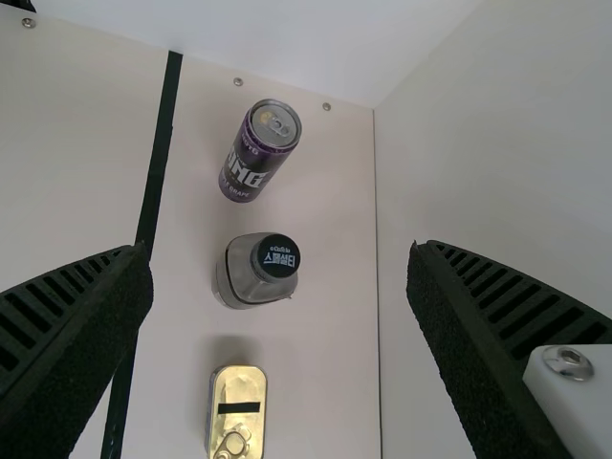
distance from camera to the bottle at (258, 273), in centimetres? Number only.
31.4
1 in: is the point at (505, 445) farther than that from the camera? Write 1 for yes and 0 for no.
1
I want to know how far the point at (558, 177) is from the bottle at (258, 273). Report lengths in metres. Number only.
0.264
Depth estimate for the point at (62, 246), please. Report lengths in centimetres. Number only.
39.8
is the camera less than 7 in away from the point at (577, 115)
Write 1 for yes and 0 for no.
0
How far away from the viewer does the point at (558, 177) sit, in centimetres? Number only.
31.2
